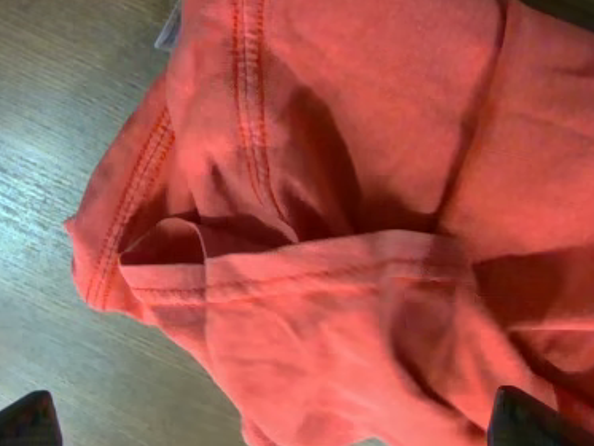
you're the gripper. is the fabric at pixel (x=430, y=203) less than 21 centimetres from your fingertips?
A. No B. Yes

B.

